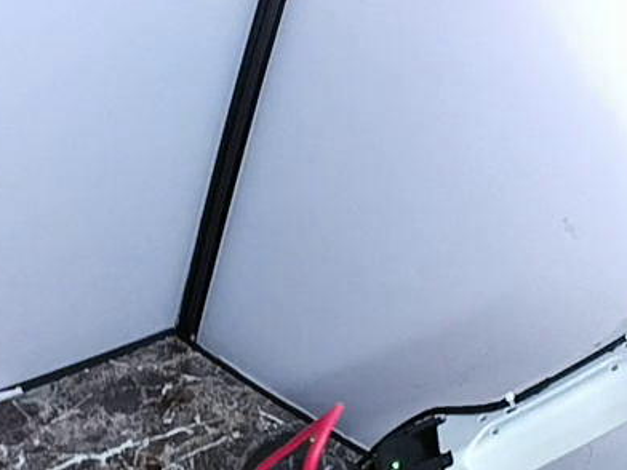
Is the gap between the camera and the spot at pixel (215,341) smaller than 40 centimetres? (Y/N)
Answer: N
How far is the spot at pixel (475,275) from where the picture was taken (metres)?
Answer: 0.699 metres
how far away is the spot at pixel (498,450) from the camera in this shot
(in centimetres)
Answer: 34.7 centimetres
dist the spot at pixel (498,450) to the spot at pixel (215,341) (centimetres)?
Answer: 67.6 centimetres
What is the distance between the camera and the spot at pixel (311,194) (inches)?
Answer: 31.8 inches
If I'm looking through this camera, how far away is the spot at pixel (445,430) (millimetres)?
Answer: 386 millimetres
